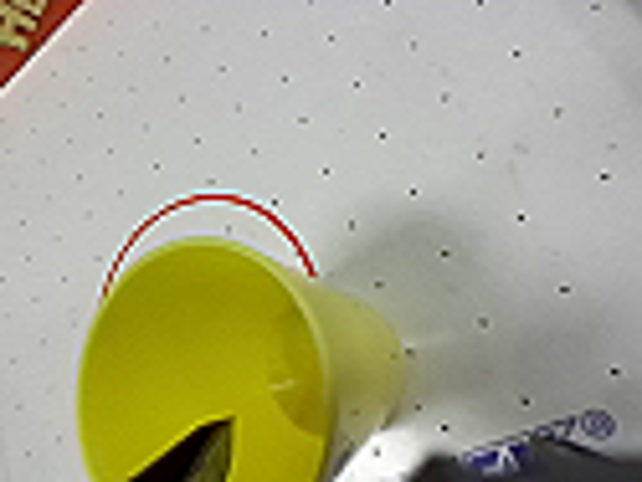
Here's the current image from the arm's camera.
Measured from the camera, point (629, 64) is 145 mm away.
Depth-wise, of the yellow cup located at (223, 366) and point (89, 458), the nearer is point (89, 458).
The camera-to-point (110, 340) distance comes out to 131 mm.
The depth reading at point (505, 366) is 146 mm.
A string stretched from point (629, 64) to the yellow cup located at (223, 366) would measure 163 mm.
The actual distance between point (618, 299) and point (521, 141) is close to 57 mm.
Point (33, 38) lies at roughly 281 mm from the camera.
